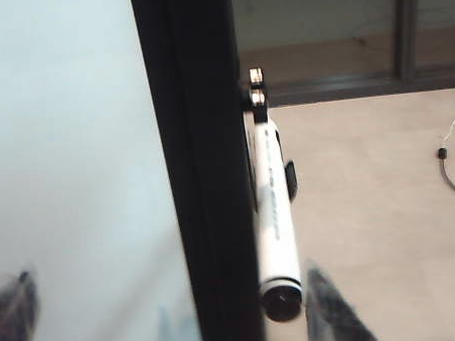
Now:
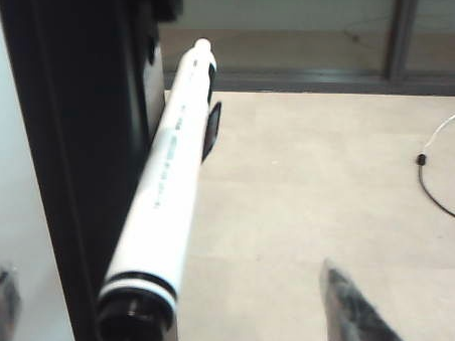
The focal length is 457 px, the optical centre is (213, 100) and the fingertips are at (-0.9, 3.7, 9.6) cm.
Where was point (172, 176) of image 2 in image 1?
[280, 218]
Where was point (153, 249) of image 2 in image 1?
[284, 263]
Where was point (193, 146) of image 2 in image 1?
[284, 194]
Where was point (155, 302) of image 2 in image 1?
[292, 291]
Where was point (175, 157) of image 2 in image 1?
[277, 205]
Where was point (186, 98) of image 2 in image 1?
[269, 161]
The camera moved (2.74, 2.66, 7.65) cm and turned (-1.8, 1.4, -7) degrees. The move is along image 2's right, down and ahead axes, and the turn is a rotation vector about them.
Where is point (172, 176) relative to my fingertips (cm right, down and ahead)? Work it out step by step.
Match in image 1: (280, 218)
Lens distortion: small
Corrected for the turn = (280, 218) rotated by (1.8, -1.4, 7) degrees = (254, 209)
Parallax in x = 254 - 172 = 82 px
Pixels from centre = 254 - 213 = 41 px
Depth = (focal length * move right - pixels from centre * move ahead) / parallax = (457 * 2.74 - 41 * 7.65) / 82 = (1252.18 - 313.65) / 82 = 938.53 / 82 = 11.4 cm
Right of the camera = (x - centre x) * depth / focal length = (172 - 213) * 11.4 / 457 = -1.0 cm
Down from the camera = (y - centre y) * depth / focal length = (176 - 100) * 11.4 / 457 = 1.9 cm
From the fingertips = (right, down, depth) - fingertips = (-1.0, 1.9, 11.4) - (-0.9, 3.7, 9.6) = (-0.1, -1.8, 1.8) cm
Between the fingers? no
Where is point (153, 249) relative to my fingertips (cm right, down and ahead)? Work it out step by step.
Match in image 1: (284, 263)
Lens distortion: small
Corrected for the turn = (284, 263) rotated by (1.8, -1.4, 7) degrees = (253, 253)
Parallax in x = 253 - 153 = 100 px
Pixels from centre = 253 - 213 = 40 px
Depth = (focal length * move right - pixels from centre * move ahead) / parallax = (457 * 2.74 - 40 * 7.65) / 100 = (1252.18 - 306) / 100 = 946.18 / 100 = 9.5 cm
Right of the camera = (x - centre x) * depth / focal length = (153 - 213) * 9.5 / 457 = -1.2 cm
Down from the camera = (y - centre y) * depth / focal length = (249 - 100) * 9.5 / 457 = 3.1 cm
From the fingertips = (right, down, depth) - fingertips = (-1.2, 3.1, 9.5) - (-0.9, 3.7, 9.6) = (-0.3, -0.6, -0.1) cm
Between the fingers? yes
